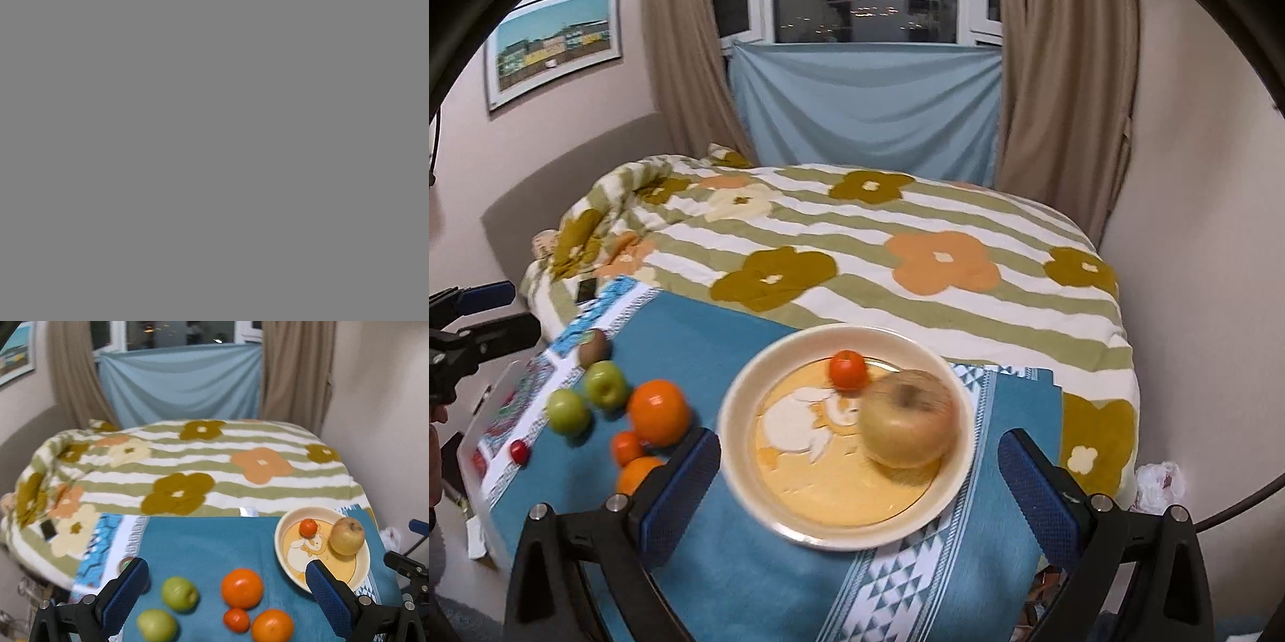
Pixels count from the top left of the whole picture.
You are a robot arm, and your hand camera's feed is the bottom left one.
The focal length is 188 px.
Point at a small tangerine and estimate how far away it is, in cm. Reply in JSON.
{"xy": [308, 527], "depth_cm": 32.8}
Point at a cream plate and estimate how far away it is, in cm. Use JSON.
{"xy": [282, 554], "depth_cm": 30.3}
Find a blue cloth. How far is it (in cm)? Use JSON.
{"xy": [199, 545], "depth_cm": 33.8}
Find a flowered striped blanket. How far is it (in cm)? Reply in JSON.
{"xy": [199, 467], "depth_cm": 80.8}
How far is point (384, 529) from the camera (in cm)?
69.2
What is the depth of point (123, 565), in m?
0.26
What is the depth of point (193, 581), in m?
0.29
